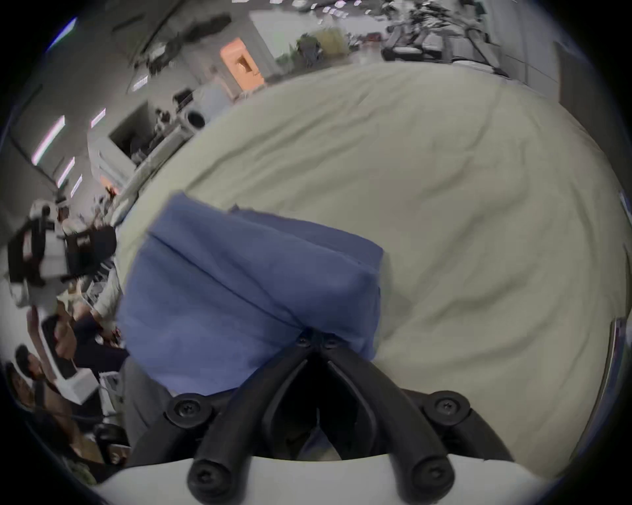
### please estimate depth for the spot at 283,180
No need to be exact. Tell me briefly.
198 mm or so.

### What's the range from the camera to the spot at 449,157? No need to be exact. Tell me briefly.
Looks like 139 mm.

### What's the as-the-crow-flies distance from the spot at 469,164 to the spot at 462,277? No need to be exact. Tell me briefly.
They're about 121 mm apart.

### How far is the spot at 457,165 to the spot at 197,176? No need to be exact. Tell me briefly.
They're about 438 mm apart.

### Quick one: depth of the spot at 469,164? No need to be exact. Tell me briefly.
About 128 mm from the camera.

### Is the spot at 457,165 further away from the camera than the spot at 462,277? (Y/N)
Y.

